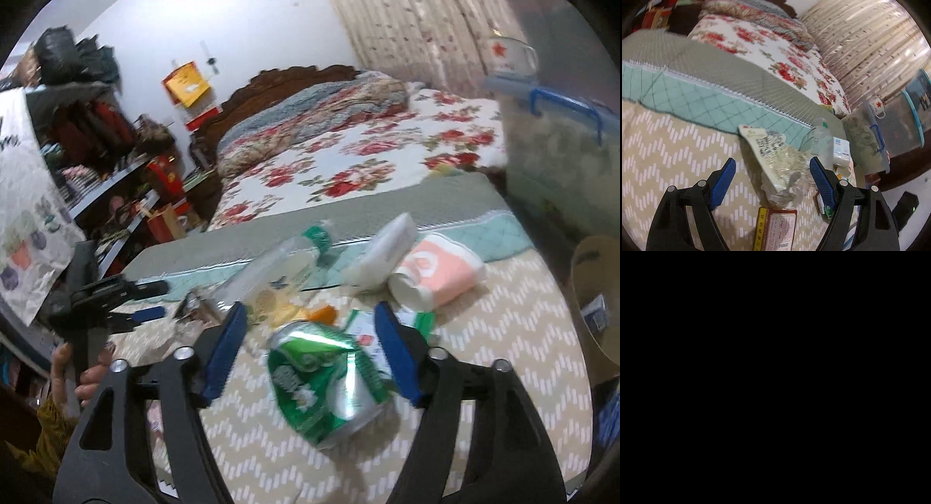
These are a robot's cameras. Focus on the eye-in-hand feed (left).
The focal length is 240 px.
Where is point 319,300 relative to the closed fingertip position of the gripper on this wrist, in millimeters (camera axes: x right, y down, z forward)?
(11, 26, 160)

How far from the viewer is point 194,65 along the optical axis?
156.2 centimetres

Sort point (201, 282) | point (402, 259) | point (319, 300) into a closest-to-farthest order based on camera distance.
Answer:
point (402, 259)
point (319, 300)
point (201, 282)

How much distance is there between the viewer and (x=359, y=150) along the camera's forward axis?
877 millimetres

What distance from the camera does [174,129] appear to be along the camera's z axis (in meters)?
1.871

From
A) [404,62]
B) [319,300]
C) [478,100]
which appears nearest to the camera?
[319,300]

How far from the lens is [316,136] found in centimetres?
131.4

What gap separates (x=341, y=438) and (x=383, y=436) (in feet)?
0.163

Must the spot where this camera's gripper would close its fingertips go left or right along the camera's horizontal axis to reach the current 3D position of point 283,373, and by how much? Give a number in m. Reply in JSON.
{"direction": "left", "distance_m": 0.022}

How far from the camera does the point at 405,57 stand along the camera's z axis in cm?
117.3

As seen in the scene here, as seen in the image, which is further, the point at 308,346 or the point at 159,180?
the point at 159,180

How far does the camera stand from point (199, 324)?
25.6cm

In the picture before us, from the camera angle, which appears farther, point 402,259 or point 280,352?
point 402,259

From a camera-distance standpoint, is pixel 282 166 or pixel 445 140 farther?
pixel 282 166

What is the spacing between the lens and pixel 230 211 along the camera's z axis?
865 mm

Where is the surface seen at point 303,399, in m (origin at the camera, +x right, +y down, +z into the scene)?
(-0.005, 0.115, 0.158)

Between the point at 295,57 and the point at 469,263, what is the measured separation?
7.935ft

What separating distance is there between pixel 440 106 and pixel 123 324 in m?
1.510

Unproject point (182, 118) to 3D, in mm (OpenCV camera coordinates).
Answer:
(-1246, -1280, 1837)

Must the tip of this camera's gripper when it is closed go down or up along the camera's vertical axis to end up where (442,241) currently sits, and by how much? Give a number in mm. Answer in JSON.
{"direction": "up", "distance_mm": 45}

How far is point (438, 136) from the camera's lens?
28.08 inches

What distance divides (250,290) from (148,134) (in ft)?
7.186

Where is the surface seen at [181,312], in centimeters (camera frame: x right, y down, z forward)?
(-16.3, 8.0, 26.6)

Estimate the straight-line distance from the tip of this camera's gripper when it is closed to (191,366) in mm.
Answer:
74

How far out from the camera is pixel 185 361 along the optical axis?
68mm

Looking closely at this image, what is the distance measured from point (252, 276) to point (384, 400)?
0.186 metres

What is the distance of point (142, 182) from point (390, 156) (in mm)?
2070
